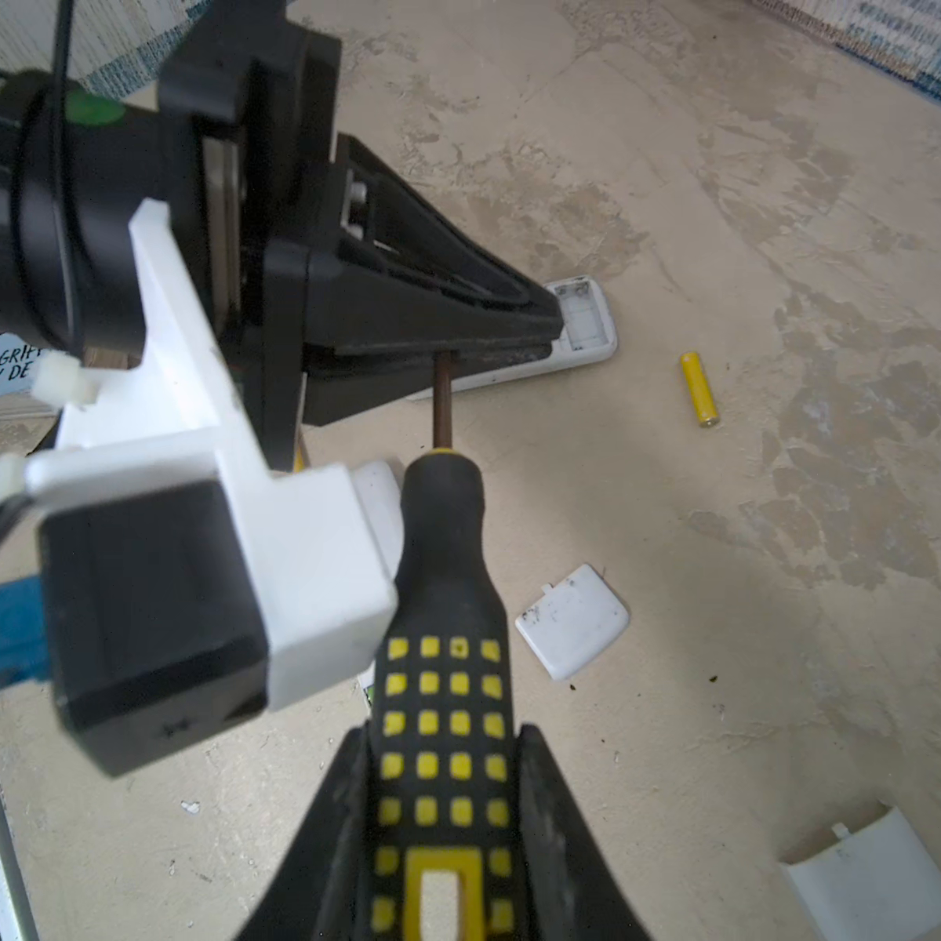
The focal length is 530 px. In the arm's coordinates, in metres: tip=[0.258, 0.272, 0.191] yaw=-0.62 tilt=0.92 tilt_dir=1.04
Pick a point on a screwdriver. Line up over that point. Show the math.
Screwdriver: at (441, 808)
Spot straight below the gripper: (435, 767)
Gap right in the picture ≈ 0.003 m
Gap up in the picture ≈ -0.004 m
Picture right, in the arm's axes = (cos(yaw), sin(yaw)) = (cos(-0.62), sin(-0.62)) = (0.814, -0.581)
Picture up, in the arm's axes = (-sin(yaw), cos(yaw)) = (0.581, 0.814)
Move = gap right × picture right + gap up × picture up = 0.003 × (0.814, -0.581) + (-0.004) × (0.581, 0.814) = (0.000, -0.005) m
New position = tip + move = (0.258, 0.272) + (0.000, -0.005) = (0.258, 0.267) m
Length of the move = √(0.000² + (-0.005)²) = 0.005 m
Lined up before the move (within 0.02 m)? 0.005 < 0.02, so yes
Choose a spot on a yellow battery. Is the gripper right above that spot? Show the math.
Yellow battery: at (697, 383)
Spot straight below the gripper: (435, 767)
Gap right in the picture ≈ 0.132 m
Gap up in the picture ≈ 0.173 m
Picture right, in the arm's axes = (cos(yaw), sin(yaw)) = (cos(-0.62), sin(-0.62)) = (0.814, -0.581)
Picture up, in the arm's axes = (-sin(yaw), cos(yaw)) = (0.581, 0.814)
Move = gap right × picture right + gap up × picture up = 0.132 × (0.814, -0.581) + 0.173 × (0.581, 0.814) = (0.208, 0.064) m
New position = tip + move = (0.258, 0.272) + (0.208, 0.064) = (0.466, 0.336) m
Length of the move = √(0.208² + 0.064²) = 0.218 m
Lined up (within 0.02 m)? 0.218 ≥ 0.02, so no
